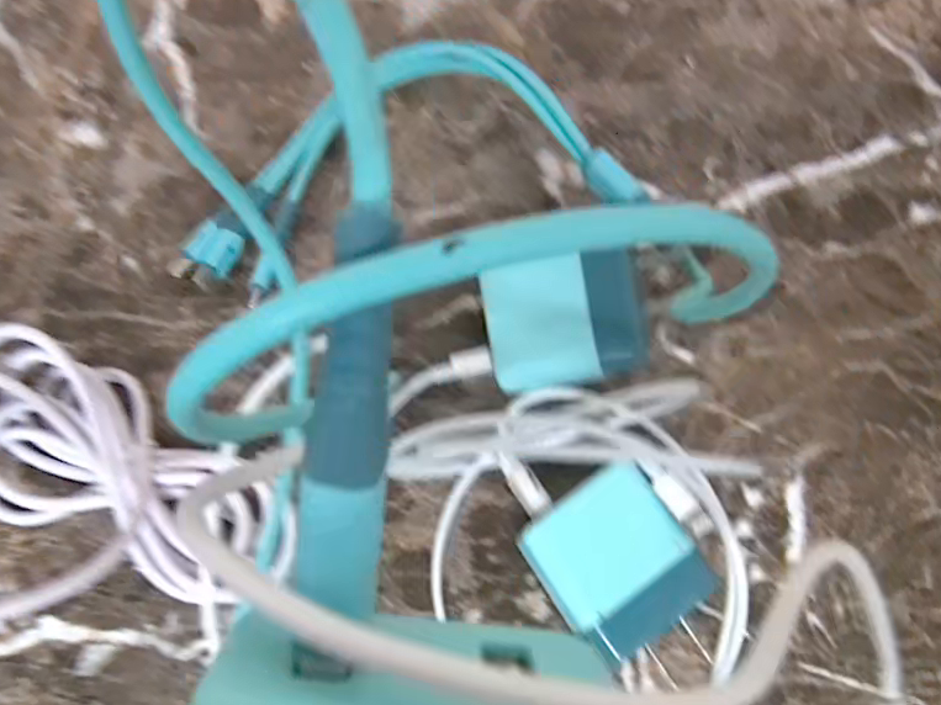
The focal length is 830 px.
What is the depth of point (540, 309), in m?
0.249
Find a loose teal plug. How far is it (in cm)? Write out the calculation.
Location: (611, 560)
Endpoints: (556, 606), (676, 520)
Size in pixels = √((676 - 556)² + (606 - 520)²) = 148 px
Actual size ≈ 4.2 cm
Depth = focal length · actual size / size in pixels = 830 · 4.2 / 148 = 23.6 cm
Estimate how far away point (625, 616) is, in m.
0.238
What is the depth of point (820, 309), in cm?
27.6
